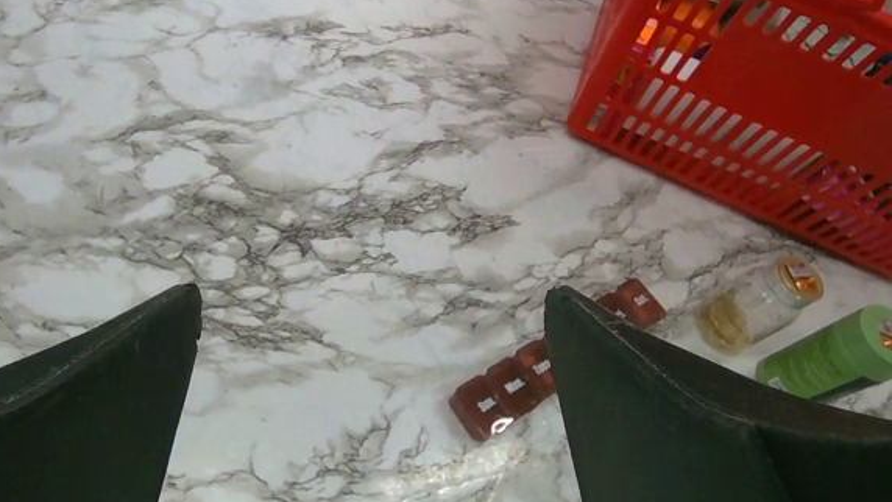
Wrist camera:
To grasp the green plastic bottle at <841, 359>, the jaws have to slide right.
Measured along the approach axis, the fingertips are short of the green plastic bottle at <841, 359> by 0.124 metres.
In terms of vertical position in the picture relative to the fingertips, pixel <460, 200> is further up.
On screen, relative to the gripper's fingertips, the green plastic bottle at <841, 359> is lower.
